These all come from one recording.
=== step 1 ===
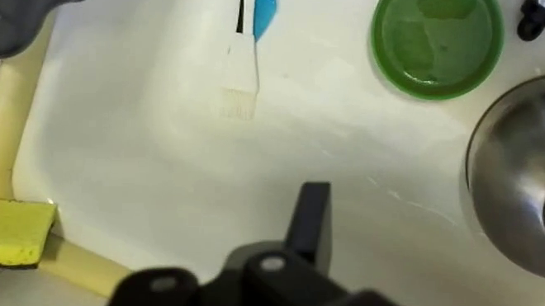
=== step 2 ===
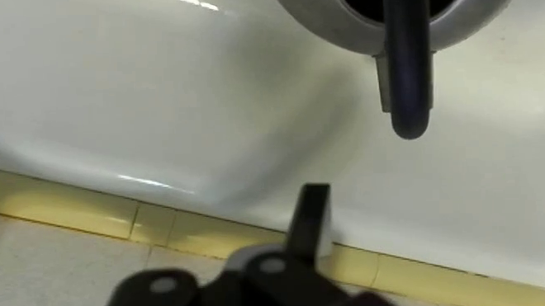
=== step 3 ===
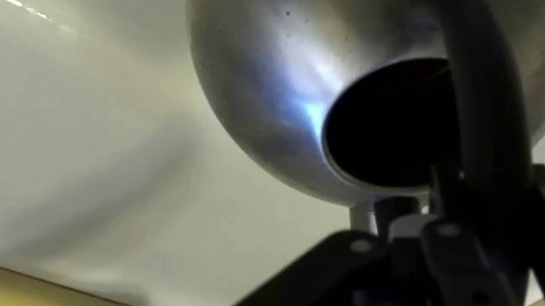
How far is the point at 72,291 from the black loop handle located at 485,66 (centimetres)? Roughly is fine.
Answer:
approx. 34 cm
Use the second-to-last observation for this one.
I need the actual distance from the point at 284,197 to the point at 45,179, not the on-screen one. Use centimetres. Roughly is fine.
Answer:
approx. 15 cm
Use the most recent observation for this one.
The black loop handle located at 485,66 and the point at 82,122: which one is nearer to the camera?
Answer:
the black loop handle located at 485,66
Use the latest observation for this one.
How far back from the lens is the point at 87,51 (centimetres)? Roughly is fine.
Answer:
approx. 46 cm
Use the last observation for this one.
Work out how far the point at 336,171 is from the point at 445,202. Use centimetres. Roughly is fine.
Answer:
approx. 6 cm
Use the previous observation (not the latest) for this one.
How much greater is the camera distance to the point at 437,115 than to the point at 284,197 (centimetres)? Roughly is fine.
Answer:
approx. 8 cm
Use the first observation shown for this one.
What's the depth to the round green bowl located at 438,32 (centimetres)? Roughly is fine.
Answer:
approx. 57 cm
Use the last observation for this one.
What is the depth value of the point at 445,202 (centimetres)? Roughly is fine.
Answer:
approx. 14 cm
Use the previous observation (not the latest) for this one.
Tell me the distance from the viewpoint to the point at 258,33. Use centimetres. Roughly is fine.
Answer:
approx. 49 cm
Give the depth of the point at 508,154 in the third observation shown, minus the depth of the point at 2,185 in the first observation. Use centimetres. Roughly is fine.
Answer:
-64 cm
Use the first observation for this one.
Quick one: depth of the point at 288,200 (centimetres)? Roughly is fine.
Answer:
approx. 67 cm
